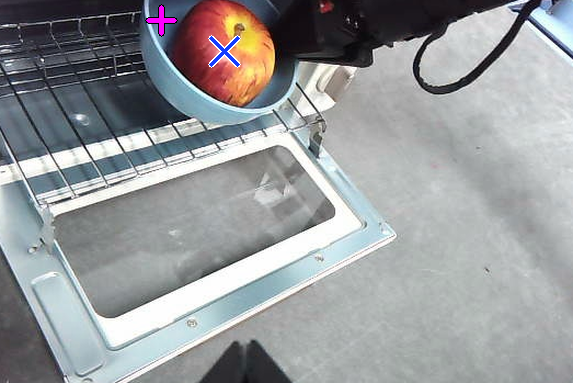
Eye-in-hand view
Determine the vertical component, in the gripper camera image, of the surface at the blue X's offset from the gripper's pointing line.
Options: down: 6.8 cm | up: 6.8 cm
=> up: 6.8 cm
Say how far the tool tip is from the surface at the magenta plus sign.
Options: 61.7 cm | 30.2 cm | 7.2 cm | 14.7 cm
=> 30.2 cm
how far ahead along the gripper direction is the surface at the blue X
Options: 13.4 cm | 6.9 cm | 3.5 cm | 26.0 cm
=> 26.0 cm
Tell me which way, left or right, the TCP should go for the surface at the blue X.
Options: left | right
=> left
